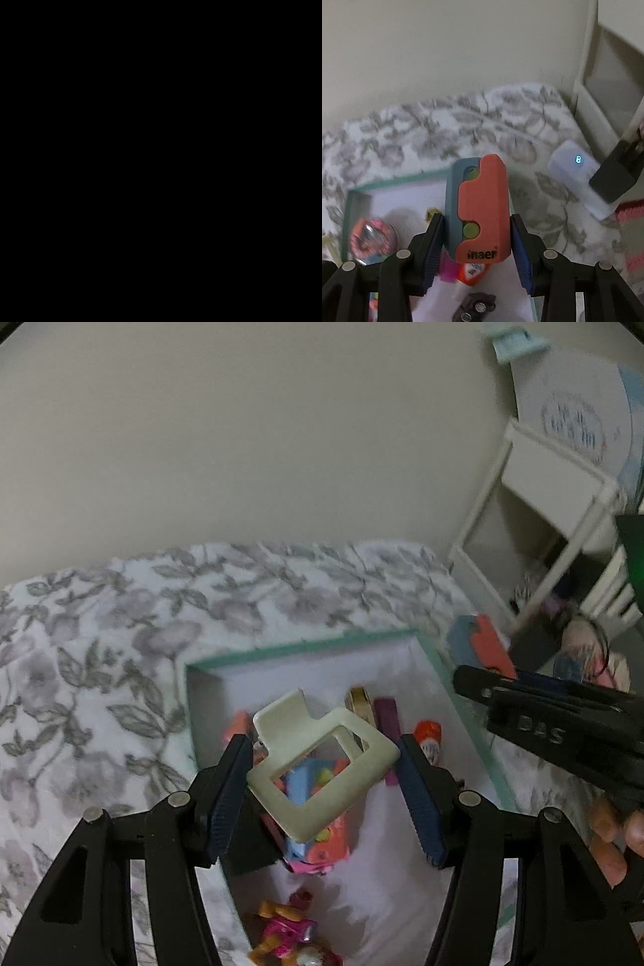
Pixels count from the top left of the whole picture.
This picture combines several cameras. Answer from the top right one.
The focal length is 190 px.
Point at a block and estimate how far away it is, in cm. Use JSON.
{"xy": [479, 210], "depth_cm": 10.9}
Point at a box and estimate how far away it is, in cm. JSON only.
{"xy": [348, 210], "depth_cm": 22.7}
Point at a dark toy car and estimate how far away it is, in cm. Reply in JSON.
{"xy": [471, 318], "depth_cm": 13.9}
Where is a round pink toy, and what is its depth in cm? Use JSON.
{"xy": [374, 236], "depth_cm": 20.2}
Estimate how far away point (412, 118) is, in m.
0.341
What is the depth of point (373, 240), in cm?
20.0
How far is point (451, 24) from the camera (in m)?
0.267
